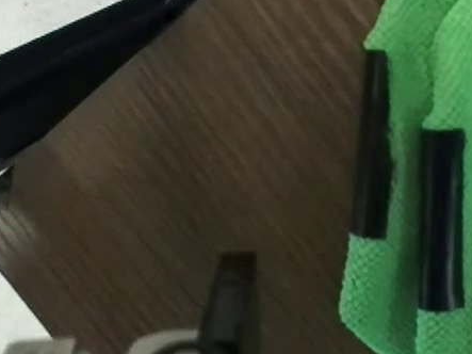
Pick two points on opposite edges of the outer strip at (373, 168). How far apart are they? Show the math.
Physical span ≈ 4.8 cm
Endpoints: (368, 238), (383, 52)
Span in the image = sqrt((383 - 368)^2 + (238 - 52)^2) = 187 px
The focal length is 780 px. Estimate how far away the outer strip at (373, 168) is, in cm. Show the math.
Depth = focal length * physical span / span in the image = 780 * 4.8 / 187 = 20.0 cm
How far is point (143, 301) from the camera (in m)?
0.231
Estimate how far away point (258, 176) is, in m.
0.217
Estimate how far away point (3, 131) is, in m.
0.225
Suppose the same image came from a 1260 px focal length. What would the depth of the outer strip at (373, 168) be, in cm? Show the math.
Depth = focal length * physical span / span in the image = 1260 * 4.8 / 187 = 32.3 cm
